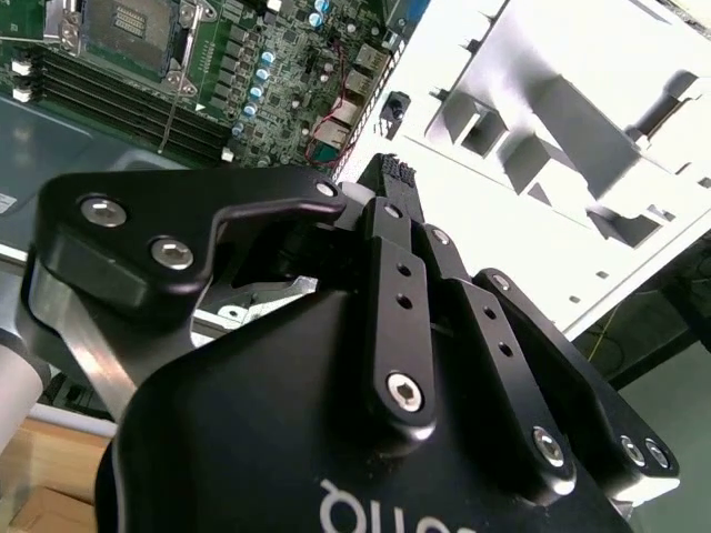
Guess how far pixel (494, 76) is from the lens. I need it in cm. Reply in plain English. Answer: Looking through the camera, pixel (494, 76) is about 32 cm away.
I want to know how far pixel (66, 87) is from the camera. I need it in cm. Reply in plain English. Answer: In this image, the depth of pixel (66, 87) is roughly 32 cm.
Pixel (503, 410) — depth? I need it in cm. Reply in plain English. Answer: From where the picture was taken, pixel (503, 410) is about 8 cm away.
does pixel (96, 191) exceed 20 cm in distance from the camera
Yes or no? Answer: No
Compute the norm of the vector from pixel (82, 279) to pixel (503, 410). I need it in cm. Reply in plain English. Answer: Measured in 3D, the distance from pixel (82, 279) to pixel (503, 410) is 8 cm.
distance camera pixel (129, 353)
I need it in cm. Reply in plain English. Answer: From where the picture was taken, pixel (129, 353) is about 7 cm away.
